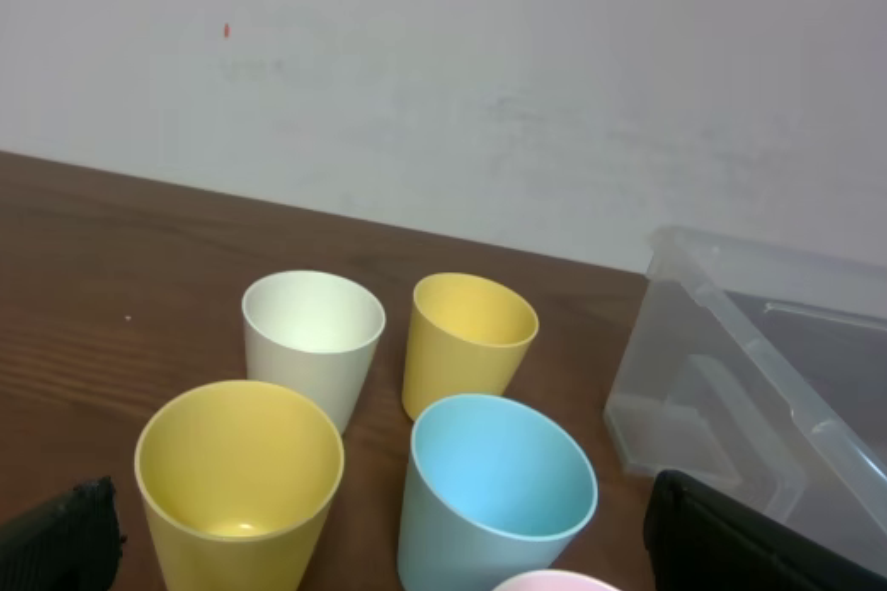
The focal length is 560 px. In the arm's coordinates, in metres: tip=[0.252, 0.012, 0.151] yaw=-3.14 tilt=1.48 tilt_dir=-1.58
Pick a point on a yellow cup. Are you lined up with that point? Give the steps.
Yellow cup: pixel (472, 321)
Where the gripper would land if it went straight down: below the picture
Error right in the picture ≈ 0.086 m
Error up in the picture ≈ 0.238 m
Picture right, in the arm's axes = (cos(yaw), sin(yaw)) = (cos(-3.14), sin(-3.14)) = (-1.000, -0.002)
Picture up, in the arm's axes = (-sin(yaw), cos(yaw)) = (0.002, -1.000)
Move = error right × picture right + error up × picture up = 0.086 × (-1.000, -0.002) + 0.238 × (0.002, -1.000) = (-0.086, -0.238) m
Goal = tip + move = (0.252, 0.012) + (-0.086, -0.238) = (0.166, -0.226) m
Distance to move = √((-0.086)² + (-0.238)²) = 0.253 m
Lined up (within 0.02 m)? 0.253 ≥ 0.02, so no
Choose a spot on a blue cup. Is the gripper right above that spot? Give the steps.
Blue cup: pixel (501, 486)
Where the gripper would land if it went straight down: below the picture
Error right in the picture ≈ 0.089 m
Error up in the picture ≈ 0.122 m
Picture right, in the arm's axes = (cos(yaw), sin(yaw)) = (cos(-3.14), sin(-3.14)) = (-1.000, -0.002)
Picture up, in the arm's axes = (-sin(yaw), cos(yaw)) = (0.002, -1.000)
Move = error right × picture right + error up × picture up = 0.089 × (-1.000, -0.002) + 0.122 × (0.002, -1.000) = (-0.089, -0.122) m
Goal = tip + move = (0.252, 0.012) + (-0.089, -0.122) = (0.163, -0.110) m
Distance to move = √((-0.089)² + (-0.122)²) = 0.151 m
Lined up (within 0.02 m)? 0.151 ≥ 0.02, so no
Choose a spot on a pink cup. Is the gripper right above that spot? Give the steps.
Pink cup: pixel (574, 586)
Where the gripper would land if it went straight down: below the picture
Error right in the picture ≈ 0.097 m
Error up in the picture ≈ 0.056 m
Picture right, in the arm's axes = (cos(yaw), sin(yaw)) = (cos(-3.14), sin(-3.14)) = (-1.000, -0.002)
Picture up, in the arm's axes = (-sin(yaw), cos(yaw)) = (0.002, -1.000)
Move = error right × picture right + error up × picture up = 0.097 × (-1.000, -0.002) + 0.056 × (0.002, -1.000) = (-0.097, -0.056) m
Goal = tip + move = (0.252, 0.012) + (-0.097, -0.056) = (0.155, -0.044) m
Distance to move = √((-0.097)² + (-0.056)²) = 0.112 m
Lined up (within 0.02 m)? 0.112 ≥ 0.02, so no
